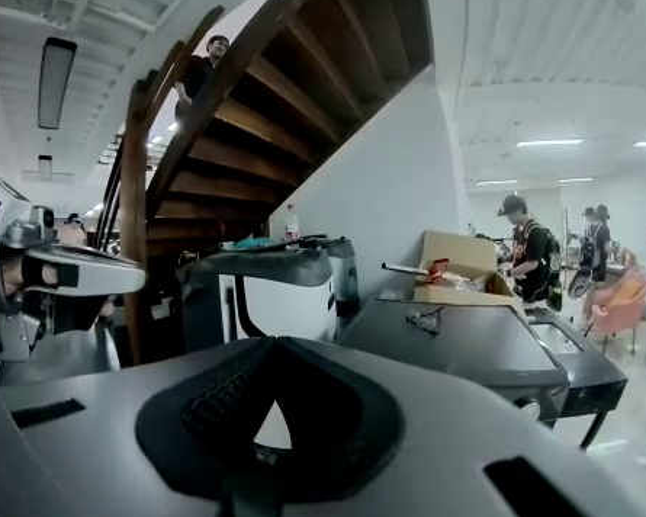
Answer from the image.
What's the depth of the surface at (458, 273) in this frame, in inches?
63 inches.
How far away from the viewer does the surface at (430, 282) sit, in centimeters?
121 centimeters.
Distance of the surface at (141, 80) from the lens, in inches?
36 inches.
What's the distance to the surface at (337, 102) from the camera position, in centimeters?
139 centimeters.
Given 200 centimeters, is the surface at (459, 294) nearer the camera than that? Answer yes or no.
Yes.
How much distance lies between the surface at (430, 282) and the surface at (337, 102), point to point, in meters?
1.38 meters.
